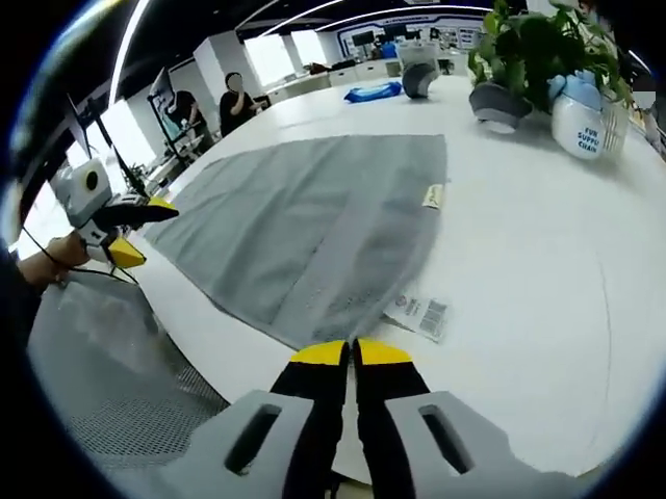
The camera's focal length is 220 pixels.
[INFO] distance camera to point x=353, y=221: 220 mm.
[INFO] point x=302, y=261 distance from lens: 206 mm.
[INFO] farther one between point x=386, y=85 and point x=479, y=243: Point x=386, y=85.
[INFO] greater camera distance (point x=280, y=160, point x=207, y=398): Point x=280, y=160.
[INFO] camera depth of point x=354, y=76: 2176 mm.
